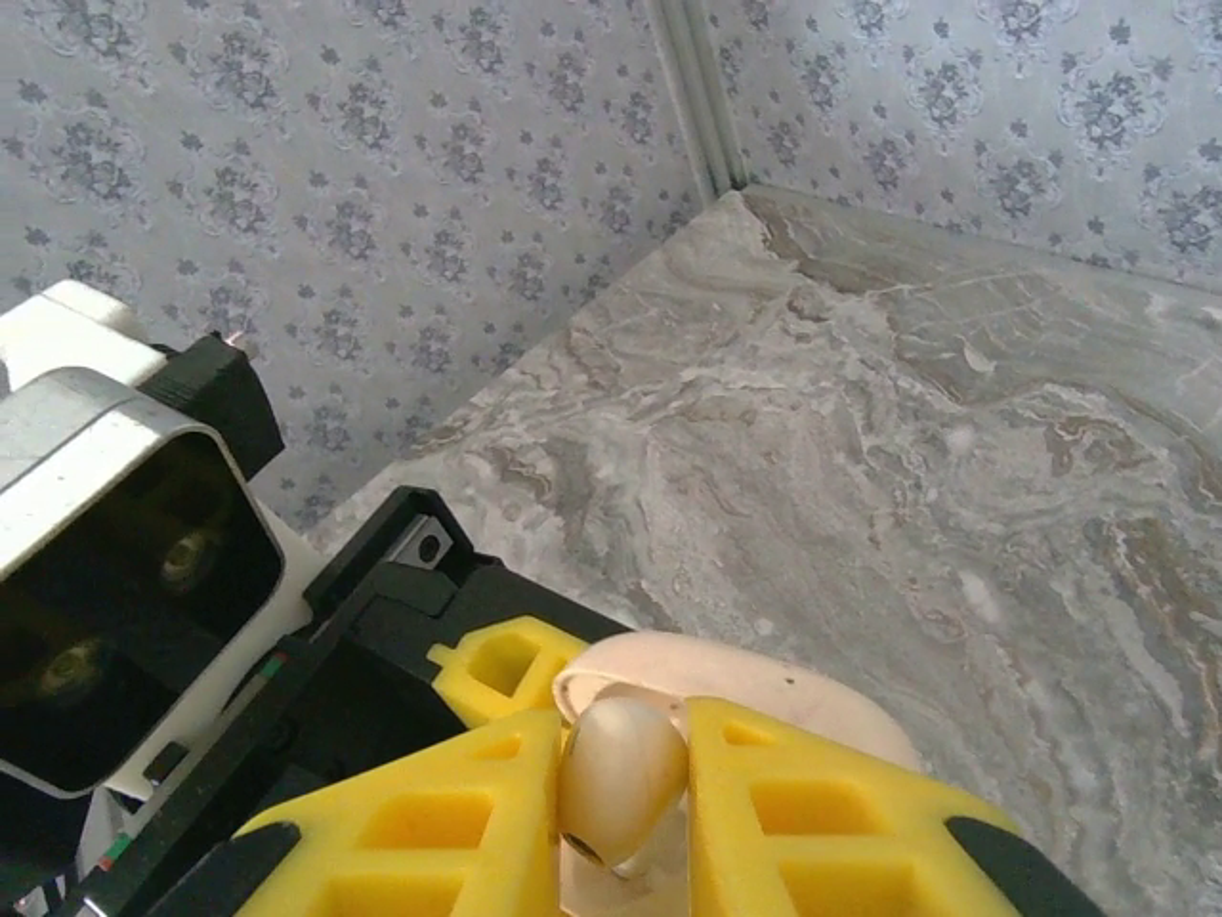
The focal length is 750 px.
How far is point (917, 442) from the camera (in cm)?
47.0
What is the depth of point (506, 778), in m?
0.072
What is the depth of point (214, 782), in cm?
12.0
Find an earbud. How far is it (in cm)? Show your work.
Location: (625, 755)
Endpoints: (567, 840), (662, 713)
Size in the image = sqrt((662 - 567)^2 + (840 - 713)^2) = 159 px
Physical size ≈ 1.8 cm
Depth = focal length * physical size / size in the image = 750 * 1.8 / 159 = 8.5 cm
